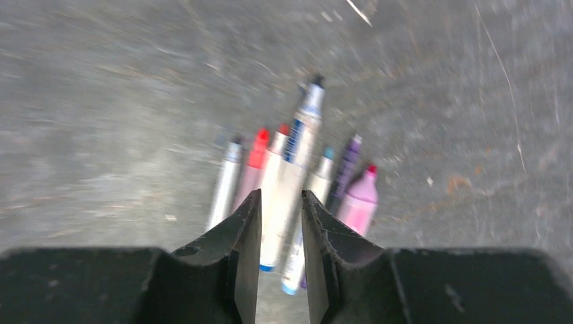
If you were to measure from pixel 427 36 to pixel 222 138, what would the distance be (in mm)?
152

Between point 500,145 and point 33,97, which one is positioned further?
point 500,145

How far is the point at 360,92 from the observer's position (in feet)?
0.645

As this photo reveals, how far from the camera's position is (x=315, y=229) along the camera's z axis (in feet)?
0.308

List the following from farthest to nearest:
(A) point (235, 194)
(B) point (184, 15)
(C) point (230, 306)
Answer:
(A) point (235, 194) → (B) point (184, 15) → (C) point (230, 306)

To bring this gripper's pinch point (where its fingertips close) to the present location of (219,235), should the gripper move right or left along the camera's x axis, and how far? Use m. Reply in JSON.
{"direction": "left", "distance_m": 0.018}

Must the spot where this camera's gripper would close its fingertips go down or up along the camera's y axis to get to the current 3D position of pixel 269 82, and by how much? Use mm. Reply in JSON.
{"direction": "up", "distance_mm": 69}

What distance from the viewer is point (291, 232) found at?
8.45 inches

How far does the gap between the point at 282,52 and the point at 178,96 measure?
72 mm

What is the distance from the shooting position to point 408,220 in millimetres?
223

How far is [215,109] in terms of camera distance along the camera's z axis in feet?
0.623

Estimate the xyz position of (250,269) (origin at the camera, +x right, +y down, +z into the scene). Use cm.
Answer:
(-1.2, 3.5, 9.7)

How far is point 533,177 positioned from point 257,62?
22.8 centimetres

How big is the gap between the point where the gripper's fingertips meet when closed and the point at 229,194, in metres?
0.064

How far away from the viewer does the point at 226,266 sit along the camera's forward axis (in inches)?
2.39

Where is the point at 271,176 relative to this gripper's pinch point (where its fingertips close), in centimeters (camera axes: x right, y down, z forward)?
(-0.8, -0.8, 4.5)

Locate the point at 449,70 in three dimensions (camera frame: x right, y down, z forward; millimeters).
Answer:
(113, -64, 199)

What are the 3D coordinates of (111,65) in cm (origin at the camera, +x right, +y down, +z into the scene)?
(-10.6, -6.0, 17.8)

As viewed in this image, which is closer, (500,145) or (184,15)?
(184,15)

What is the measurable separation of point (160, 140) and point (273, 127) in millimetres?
75

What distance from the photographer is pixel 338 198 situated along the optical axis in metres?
0.209

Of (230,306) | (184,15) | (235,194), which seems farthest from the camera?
(235,194)

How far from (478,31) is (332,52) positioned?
0.333 feet

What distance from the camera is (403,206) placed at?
0.219 metres

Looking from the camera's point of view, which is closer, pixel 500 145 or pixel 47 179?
pixel 47 179

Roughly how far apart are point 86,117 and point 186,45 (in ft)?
0.259

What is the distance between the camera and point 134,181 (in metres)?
0.196
